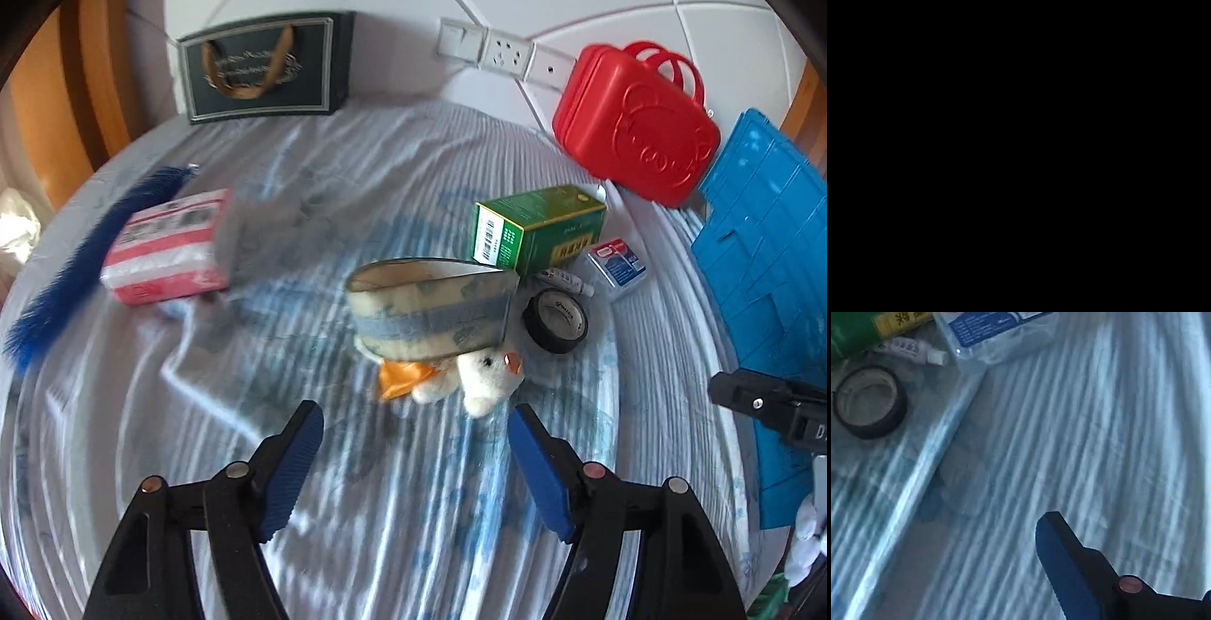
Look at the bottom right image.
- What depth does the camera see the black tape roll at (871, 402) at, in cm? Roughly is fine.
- roughly 23 cm
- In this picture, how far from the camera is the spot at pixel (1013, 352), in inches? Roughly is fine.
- roughly 9 in
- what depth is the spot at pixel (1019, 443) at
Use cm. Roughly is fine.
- roughly 22 cm
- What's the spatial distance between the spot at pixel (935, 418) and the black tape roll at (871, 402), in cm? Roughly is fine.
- roughly 5 cm
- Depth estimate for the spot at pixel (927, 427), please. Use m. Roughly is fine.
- roughly 0.22 m
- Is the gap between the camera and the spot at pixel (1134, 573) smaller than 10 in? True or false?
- true
